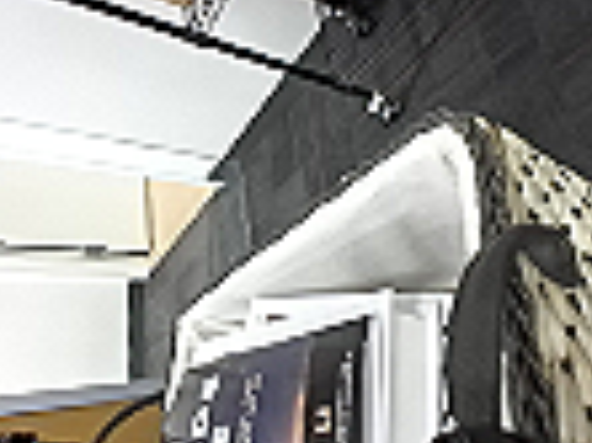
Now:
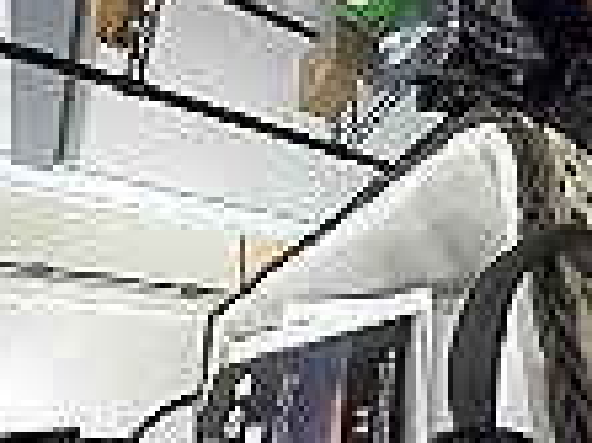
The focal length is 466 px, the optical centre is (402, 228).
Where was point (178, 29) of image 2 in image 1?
out of view
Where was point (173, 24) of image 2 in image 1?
out of view
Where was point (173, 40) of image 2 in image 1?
out of view
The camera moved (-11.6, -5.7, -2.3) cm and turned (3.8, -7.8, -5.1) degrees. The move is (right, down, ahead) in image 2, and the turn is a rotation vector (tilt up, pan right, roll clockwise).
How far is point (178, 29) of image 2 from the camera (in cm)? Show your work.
In image 1: out of view, so can't triangulate
Depth ≈ 83.5 cm
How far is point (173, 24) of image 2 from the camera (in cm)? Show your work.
In image 1: out of view, so can't triangulate
Depth ≈ 82.6 cm
